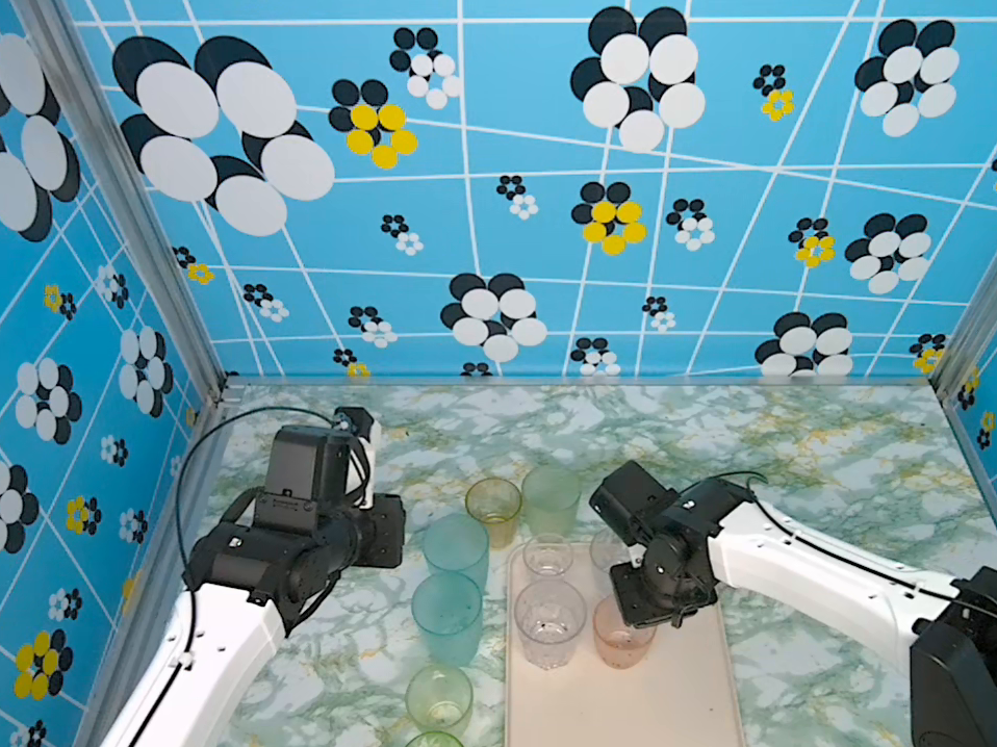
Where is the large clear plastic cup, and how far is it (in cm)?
(548, 619), 95.0 cm
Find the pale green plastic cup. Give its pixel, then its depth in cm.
(437, 697), 89.7 cm
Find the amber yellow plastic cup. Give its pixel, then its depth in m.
(495, 501), 1.034 m
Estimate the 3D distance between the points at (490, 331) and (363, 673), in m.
0.556
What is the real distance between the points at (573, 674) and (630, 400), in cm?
46.5
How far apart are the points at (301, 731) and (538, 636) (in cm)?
29.6
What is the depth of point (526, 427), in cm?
117.4
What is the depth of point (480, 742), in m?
0.873
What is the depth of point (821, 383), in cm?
124.8
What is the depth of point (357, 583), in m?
1.005
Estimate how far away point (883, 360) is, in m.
1.229
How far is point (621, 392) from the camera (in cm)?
122.3
